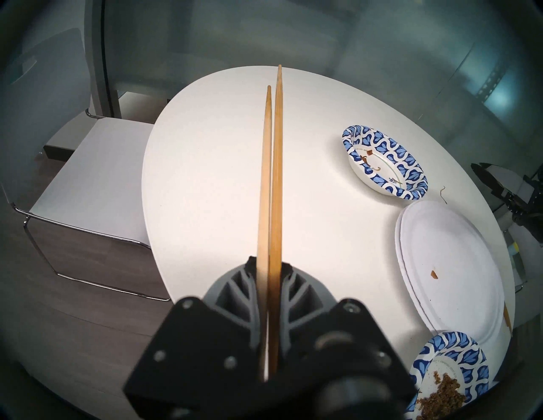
Question: For my depth test, please say which of point (224,263) and point (417,111) is the farther object.
Answer: Point (417,111) is the farther one.

Question: What depth does the camera see point (400,225) at? (Unit: centimeters) A rough figure will do.
Answer: Approximately 28 centimeters.

Question: camera to point (172,232) distance pls
(Unit: centimeters) A rough figure will do.
Answer: Roughly 21 centimeters.

Question: Tell me the distance between the camera and point (107,353). (Unit: centimeters) A rough figure will do.
Answer: Its depth is about 62 centimeters.

Question: Does point (435,272) lie farther from the camera than point (219,38)? Return a boolean.
Answer: false

Question: How far is it from point (400,225) over to point (107,353)? (Unit: centimeters) A rough figure will do.
Answer: The distance is about 102 centimeters.

